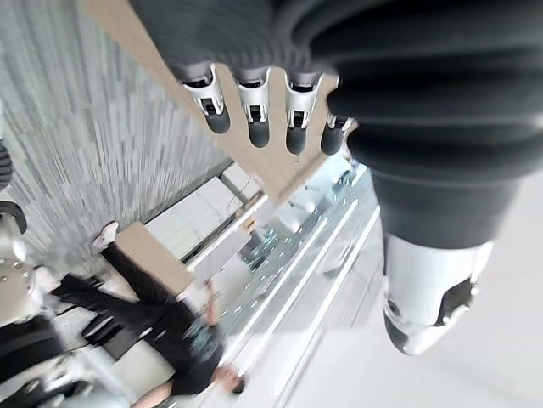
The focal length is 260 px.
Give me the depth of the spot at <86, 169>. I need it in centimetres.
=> 128 cm
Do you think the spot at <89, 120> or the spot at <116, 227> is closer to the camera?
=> The spot at <89, 120>
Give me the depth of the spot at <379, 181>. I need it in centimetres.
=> 8 cm
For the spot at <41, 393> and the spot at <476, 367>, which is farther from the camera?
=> The spot at <476, 367>
